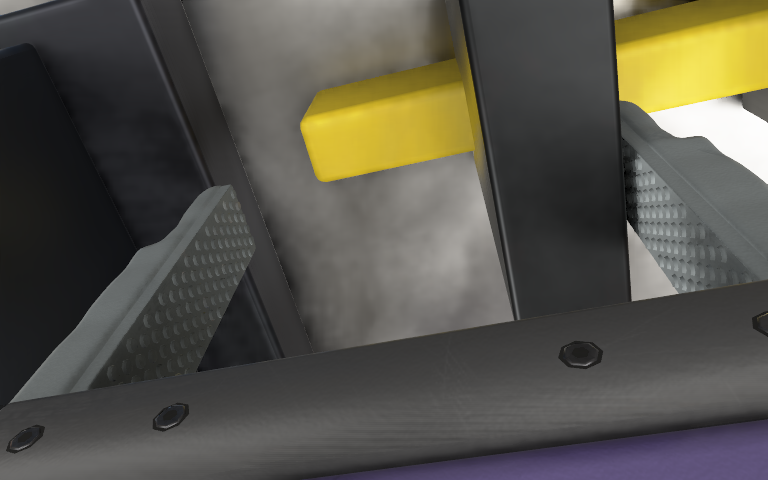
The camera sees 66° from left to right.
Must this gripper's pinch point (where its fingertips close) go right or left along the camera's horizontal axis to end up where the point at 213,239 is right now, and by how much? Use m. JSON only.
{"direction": "left", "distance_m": 0.056}

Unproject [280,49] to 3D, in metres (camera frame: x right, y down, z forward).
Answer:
(-0.042, -0.078, 0.242)

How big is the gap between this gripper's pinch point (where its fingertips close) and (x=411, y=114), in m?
0.03

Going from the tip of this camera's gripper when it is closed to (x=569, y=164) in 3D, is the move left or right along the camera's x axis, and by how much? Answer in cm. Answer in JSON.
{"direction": "right", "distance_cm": 3.3}

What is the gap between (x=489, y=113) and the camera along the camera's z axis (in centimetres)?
12.9

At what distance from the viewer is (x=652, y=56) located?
19.4 cm

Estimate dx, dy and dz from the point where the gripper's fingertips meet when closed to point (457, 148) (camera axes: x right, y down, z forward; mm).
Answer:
(17, -15, 28)

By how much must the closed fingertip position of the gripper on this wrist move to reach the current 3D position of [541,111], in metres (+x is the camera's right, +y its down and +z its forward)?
(0.025, -0.010, -0.056)

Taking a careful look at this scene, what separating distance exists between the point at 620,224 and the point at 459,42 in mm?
64

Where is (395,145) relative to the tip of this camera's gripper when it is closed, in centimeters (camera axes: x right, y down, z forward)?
(-0.5, -1.6, 2.8)

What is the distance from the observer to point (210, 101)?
0.24m

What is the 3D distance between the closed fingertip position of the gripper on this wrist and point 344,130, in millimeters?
41

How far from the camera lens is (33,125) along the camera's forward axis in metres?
0.20

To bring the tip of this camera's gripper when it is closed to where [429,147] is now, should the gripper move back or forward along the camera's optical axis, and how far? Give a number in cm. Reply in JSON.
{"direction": "forward", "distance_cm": 2.8}

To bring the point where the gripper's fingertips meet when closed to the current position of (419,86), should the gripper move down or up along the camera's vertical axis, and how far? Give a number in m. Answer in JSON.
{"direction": "up", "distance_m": 0.036}

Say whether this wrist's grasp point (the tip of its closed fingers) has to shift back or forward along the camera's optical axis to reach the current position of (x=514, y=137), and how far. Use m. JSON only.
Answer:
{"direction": "back", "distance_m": 0.053}

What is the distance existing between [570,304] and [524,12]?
7.3cm

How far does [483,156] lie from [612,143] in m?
0.03

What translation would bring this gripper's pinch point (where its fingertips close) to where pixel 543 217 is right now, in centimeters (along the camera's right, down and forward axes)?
(2.9, 1.3, -4.5)

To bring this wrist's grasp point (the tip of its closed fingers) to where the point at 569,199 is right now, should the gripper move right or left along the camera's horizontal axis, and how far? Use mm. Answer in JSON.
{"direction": "right", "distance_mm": 34}
